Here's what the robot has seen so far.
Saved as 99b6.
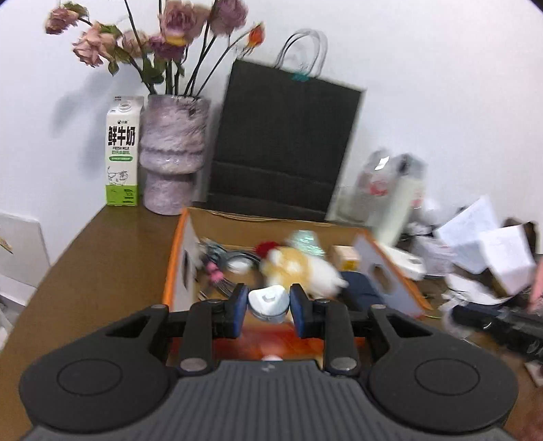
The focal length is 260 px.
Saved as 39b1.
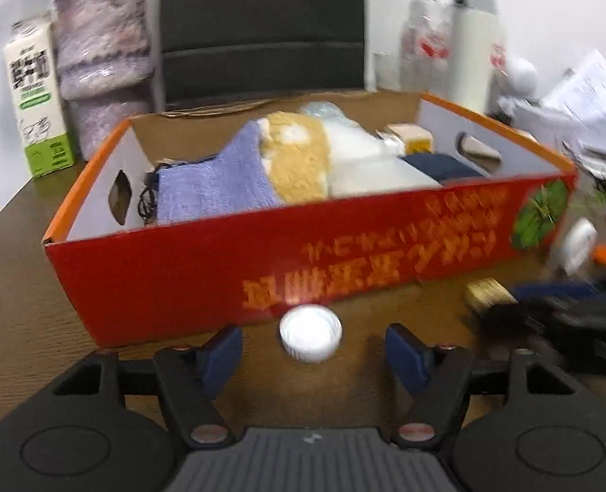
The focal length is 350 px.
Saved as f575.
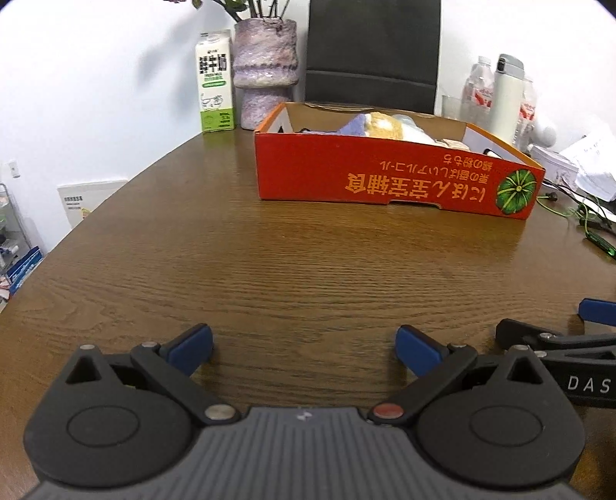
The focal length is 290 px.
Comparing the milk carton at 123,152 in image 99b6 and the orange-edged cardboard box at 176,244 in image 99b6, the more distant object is the milk carton.
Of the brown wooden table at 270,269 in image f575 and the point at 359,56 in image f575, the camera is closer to the brown wooden table at 270,269 in image f575.
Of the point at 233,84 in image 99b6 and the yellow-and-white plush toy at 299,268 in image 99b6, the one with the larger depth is the point at 233,84 in image 99b6.
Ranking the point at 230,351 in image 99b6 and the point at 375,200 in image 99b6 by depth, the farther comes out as the point at 375,200 in image 99b6.
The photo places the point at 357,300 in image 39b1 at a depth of 19.7 cm.
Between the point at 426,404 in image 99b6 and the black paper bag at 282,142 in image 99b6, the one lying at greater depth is the black paper bag at 282,142 in image 99b6.
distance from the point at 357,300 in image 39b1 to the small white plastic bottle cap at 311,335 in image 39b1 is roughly 4.1 cm
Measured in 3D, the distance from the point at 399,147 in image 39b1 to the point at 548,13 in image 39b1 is 56.6 cm.
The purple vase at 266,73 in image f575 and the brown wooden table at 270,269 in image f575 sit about 44.1 cm from each other.
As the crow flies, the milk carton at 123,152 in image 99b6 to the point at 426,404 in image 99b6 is 55.1 cm.
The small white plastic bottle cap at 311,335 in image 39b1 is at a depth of 16.8 cm.
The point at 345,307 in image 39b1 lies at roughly 19.3 cm from the camera.
